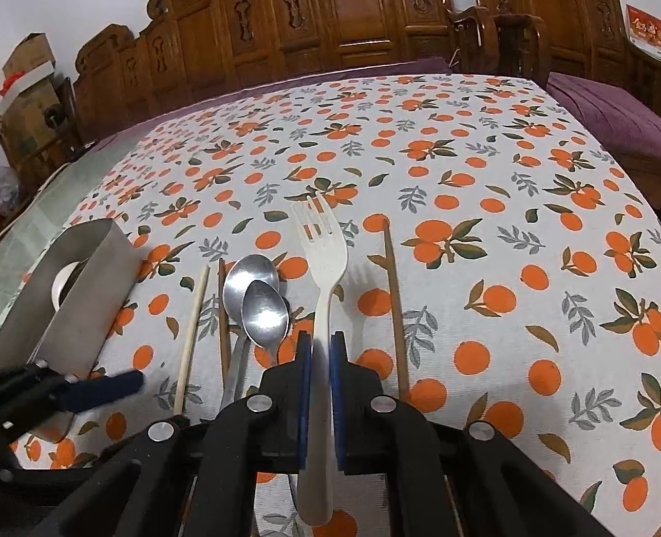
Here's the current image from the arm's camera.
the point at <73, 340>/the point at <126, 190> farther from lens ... The point at <126, 190>
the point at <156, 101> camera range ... 1249 millimetres
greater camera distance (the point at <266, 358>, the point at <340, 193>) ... The point at <340, 193>
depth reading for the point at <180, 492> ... 56 millimetres
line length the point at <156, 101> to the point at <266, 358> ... 1617 millimetres
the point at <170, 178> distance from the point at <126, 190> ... 105 millimetres
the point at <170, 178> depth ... 385 millimetres
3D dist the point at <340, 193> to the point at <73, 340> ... 258 millimetres
